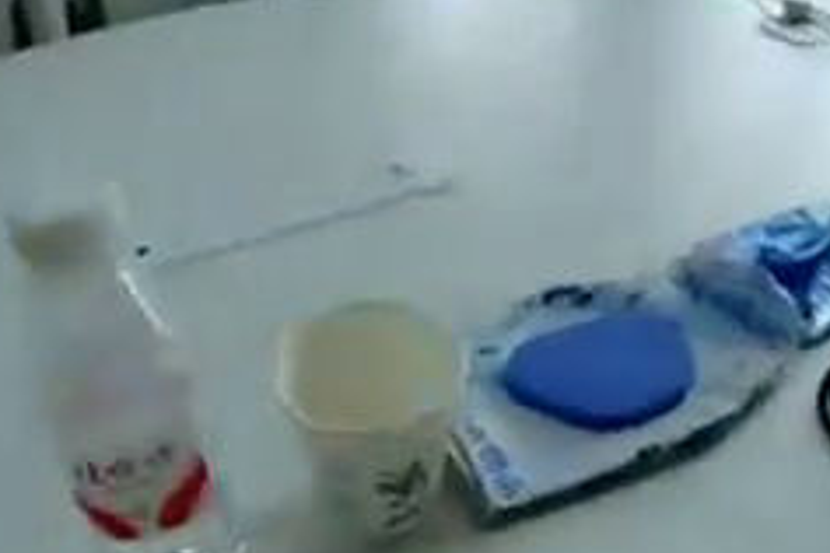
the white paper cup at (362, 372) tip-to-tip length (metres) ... 0.09
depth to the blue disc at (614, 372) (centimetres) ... 37
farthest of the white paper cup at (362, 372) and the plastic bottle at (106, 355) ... white paper cup
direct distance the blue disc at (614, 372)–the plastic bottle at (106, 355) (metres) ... 0.26
